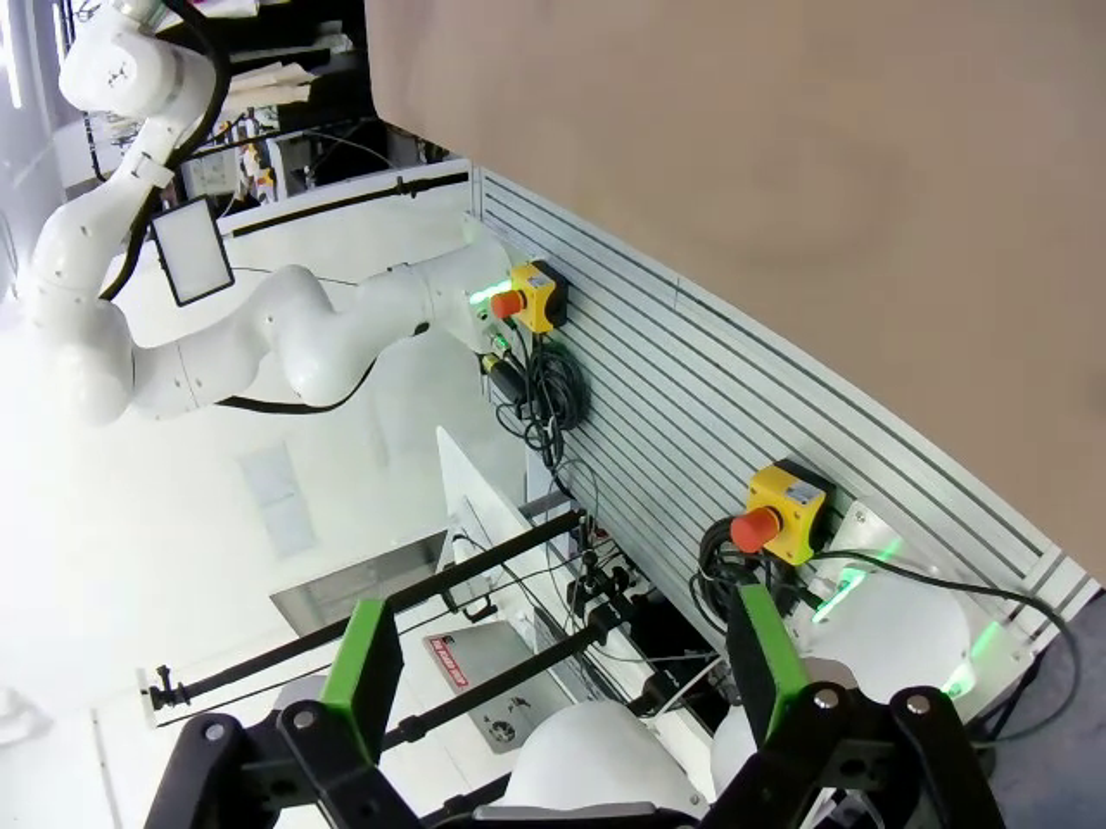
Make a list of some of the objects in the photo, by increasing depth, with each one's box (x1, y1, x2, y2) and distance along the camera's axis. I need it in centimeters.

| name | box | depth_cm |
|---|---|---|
| coiled black cable | [690, 518, 821, 632] | 75.8 |
| black metal pole | [382, 615, 610, 751] | 95.5 |
| coiled black cable | [496, 335, 589, 492] | 99.5 |
| black metal pole | [230, 173, 468, 238] | 119.3 |

